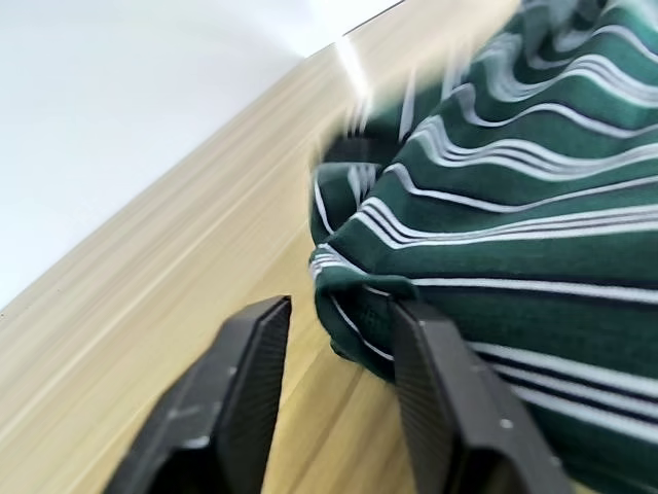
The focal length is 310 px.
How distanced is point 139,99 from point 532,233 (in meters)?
0.569

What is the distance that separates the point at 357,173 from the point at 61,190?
1.589ft

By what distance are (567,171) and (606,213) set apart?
0.131 feet

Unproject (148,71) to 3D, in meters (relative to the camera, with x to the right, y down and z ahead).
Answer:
(-0.279, -0.294, 0.469)

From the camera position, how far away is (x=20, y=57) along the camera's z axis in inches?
14.80

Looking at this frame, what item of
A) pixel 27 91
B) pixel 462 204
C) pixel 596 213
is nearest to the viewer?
pixel 596 213

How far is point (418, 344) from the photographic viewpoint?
0.067m

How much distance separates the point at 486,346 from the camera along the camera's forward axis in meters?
0.080

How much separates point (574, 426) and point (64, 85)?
0.604 meters

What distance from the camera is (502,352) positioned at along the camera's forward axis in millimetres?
77

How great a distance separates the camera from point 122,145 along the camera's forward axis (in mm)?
465

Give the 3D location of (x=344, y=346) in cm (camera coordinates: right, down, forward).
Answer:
(0.4, 2.6, 10.3)

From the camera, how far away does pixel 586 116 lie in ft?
0.420

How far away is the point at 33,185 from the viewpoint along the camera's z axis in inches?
16.09

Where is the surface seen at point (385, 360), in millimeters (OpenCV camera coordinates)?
(16, 29, 97)

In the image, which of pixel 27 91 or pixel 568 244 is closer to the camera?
pixel 568 244

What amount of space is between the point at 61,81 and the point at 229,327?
544 mm

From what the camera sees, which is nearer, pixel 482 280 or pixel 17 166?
pixel 482 280

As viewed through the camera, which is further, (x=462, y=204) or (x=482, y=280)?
(x=462, y=204)

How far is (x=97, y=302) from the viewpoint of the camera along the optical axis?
0.983ft

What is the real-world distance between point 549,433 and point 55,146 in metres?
0.582

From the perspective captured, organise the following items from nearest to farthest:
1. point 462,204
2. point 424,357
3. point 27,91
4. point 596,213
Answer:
point 424,357 → point 596,213 → point 462,204 → point 27,91

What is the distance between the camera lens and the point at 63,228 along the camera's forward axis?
1.436 feet
